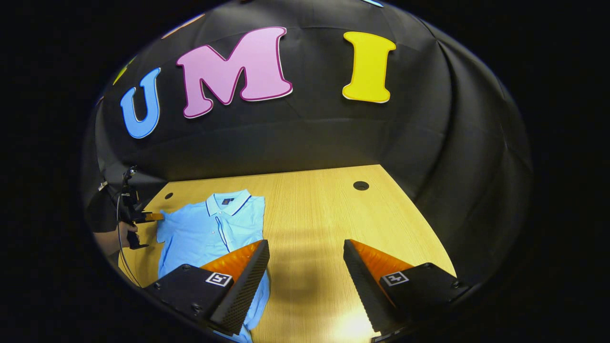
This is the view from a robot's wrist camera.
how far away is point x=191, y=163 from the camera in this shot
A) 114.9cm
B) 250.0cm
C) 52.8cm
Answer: C
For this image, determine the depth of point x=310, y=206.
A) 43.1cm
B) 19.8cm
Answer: A
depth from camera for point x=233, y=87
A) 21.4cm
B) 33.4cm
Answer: B
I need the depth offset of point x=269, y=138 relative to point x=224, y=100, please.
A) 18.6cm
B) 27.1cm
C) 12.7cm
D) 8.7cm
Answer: C
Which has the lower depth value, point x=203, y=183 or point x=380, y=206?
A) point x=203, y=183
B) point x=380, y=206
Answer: B
